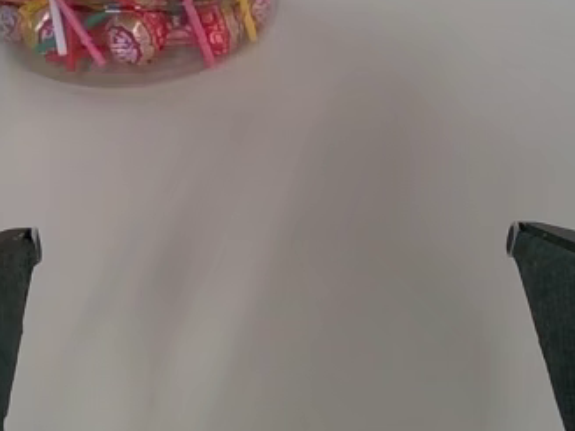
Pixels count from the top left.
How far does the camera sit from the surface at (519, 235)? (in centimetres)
The depth is 10.5 centimetres.
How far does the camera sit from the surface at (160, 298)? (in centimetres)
The depth is 20.3 centimetres.
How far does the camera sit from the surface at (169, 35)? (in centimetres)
The depth is 27.1 centimetres.
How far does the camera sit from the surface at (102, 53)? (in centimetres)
The depth is 27.1 centimetres.
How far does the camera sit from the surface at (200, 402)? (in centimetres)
The depth is 17.9 centimetres.
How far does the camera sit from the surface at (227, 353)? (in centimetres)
The depth is 19.0 centimetres.
